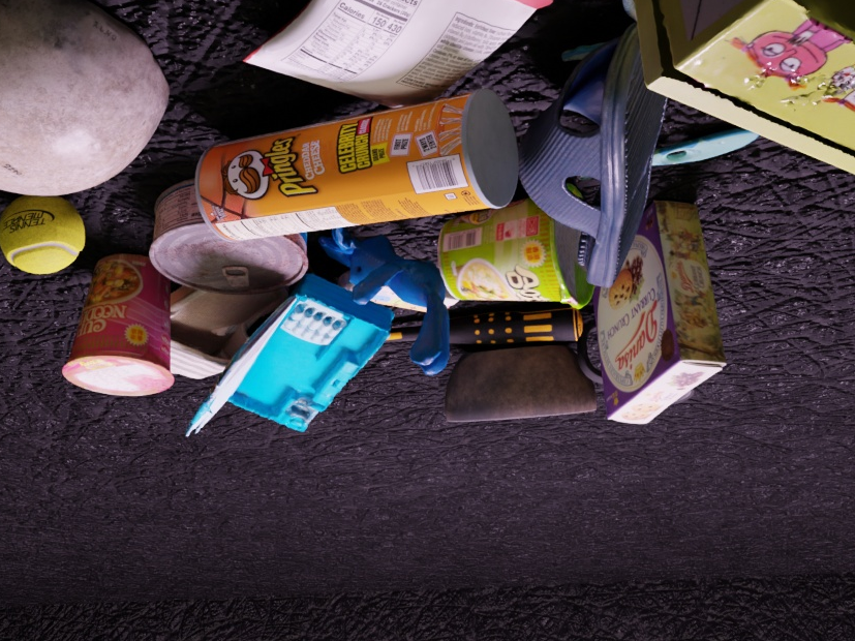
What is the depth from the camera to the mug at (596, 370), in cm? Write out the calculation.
Edge pixels: (584, 327), (694, 400)
True span parallel to the image plane ≈ 13.5 cm
Span in the image = √((694 - 584)² + (400 - 327)²) = 132 px
Focal length ≈ 950 px
Distance from the camera = focal length · true span / span in the image = 950 · 13.5 / 132 = 97.2 cm
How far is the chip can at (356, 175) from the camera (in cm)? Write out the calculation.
Edge pixels: (197, 208), (517, 140)
True span parallel to the image plane ≈ 22.2 cm
Span in the image = √((517 - 197)² + (208 - 140)²) = 327 px
Distance from the camera = focal length · true span / span in the image = 950 · 22.2 / 327 = 64.5 cm
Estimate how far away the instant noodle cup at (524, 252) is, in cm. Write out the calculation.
Edge pixels: (438, 260), (586, 270)
True span parallel to the image plane ≈ 12.1 cm
Span in the image = √((586 - 438)² + (270 - 260)²) = 148 px
Distance from the camera = focal length · true span / span in the image = 950 · 12.1 / 148 = 77.7 cm
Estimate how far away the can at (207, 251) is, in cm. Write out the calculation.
Edge pixels: (155, 203), (301, 278)
True span parallel to the image plane ≈ 13.8 cm
Span in the image = √((301 - 155)² + (278 - 203)²) = 164 px
Distance from the camera = focal length · true span / span in the image = 950 · 13.8 / 164 = 79.9 cm
